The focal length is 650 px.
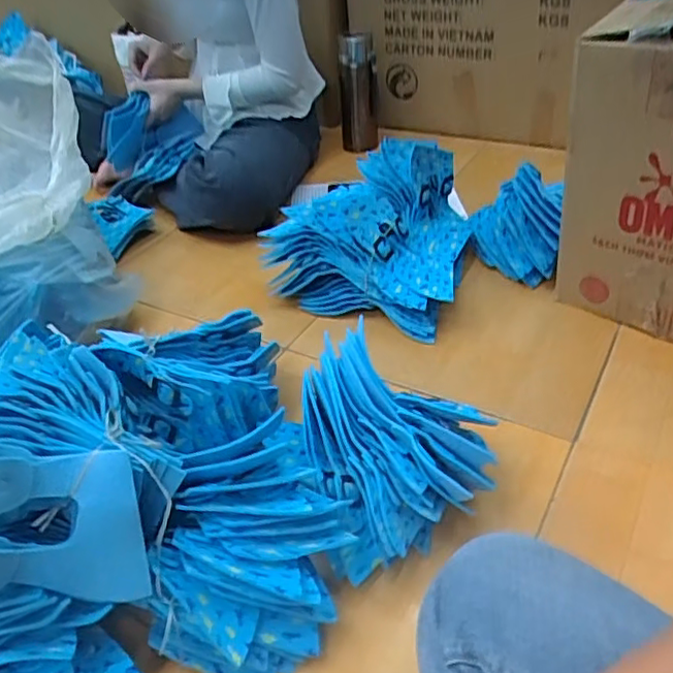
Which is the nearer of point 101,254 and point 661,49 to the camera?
point 661,49

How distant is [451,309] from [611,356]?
0.22m

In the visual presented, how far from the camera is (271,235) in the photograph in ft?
3.22

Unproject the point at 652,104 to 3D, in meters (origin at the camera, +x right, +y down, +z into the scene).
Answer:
(0.344, -0.252, 0.704)

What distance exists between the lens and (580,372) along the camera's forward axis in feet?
2.83

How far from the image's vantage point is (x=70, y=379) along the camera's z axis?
0.53 metres

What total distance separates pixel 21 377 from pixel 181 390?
0.16 metres

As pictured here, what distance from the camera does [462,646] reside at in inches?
15.72

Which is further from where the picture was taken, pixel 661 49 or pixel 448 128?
pixel 448 128

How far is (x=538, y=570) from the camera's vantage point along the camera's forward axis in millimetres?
422

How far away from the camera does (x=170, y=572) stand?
525mm

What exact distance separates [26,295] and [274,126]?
2.260 ft

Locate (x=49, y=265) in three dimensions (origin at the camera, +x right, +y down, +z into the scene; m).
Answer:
(-0.368, -0.091, 0.828)

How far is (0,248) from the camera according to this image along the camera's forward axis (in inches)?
30.22

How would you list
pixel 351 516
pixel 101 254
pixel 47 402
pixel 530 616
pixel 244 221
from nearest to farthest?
pixel 530 616 < pixel 47 402 < pixel 351 516 < pixel 101 254 < pixel 244 221

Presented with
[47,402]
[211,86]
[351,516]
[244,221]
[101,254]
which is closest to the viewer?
[47,402]

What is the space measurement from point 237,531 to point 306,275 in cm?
48.8

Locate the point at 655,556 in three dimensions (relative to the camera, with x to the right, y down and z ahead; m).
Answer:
(0.309, 0.213, 0.624)

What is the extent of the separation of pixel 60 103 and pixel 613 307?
2.834ft

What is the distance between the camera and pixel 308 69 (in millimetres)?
1356

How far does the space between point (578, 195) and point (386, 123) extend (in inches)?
31.63

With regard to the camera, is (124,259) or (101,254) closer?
(101,254)

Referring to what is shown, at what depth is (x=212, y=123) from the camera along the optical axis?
1.38 metres
